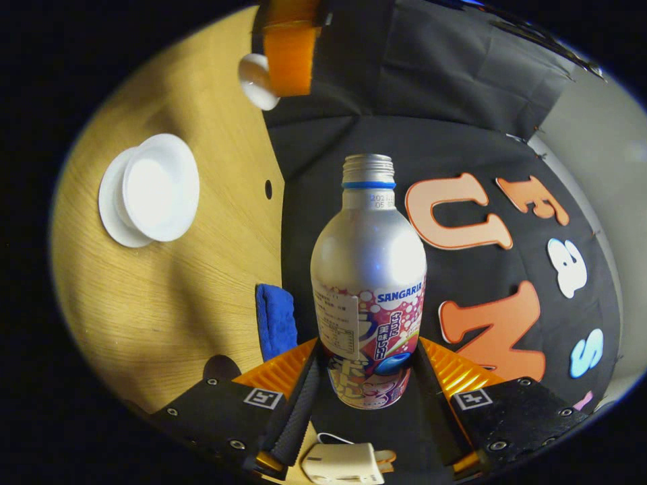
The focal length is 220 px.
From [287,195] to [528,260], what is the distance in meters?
0.754

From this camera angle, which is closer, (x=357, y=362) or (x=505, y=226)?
(x=357, y=362)

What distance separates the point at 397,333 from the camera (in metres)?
0.087

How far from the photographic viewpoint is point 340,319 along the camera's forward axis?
9.0 centimetres

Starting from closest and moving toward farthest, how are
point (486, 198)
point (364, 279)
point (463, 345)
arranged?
point (364, 279)
point (463, 345)
point (486, 198)

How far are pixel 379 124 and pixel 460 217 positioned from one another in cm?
45.3

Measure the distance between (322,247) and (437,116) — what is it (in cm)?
85.7

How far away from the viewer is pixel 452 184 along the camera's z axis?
539 mm

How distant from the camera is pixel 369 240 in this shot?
0.086m

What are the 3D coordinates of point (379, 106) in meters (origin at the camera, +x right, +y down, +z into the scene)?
(0.164, -0.553, 0.598)

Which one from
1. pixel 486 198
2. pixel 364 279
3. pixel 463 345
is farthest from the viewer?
pixel 486 198

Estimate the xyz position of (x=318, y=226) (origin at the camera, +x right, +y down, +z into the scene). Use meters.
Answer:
(-0.015, -0.049, 0.587)

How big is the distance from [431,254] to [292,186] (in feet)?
1.530

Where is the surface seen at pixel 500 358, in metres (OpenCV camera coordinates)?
(0.383, 0.306, 0.291)

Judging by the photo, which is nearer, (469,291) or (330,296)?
(330,296)

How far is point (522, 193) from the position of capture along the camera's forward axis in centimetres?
49.0

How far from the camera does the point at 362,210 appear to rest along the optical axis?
3.73 inches

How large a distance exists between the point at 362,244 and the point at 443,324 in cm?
42.8

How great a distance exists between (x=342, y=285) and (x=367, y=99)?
777mm

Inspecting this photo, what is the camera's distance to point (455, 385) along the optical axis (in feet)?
0.198

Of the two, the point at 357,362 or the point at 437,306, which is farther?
the point at 437,306

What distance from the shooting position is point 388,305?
0.082 m

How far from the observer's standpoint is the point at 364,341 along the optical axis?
0.089m
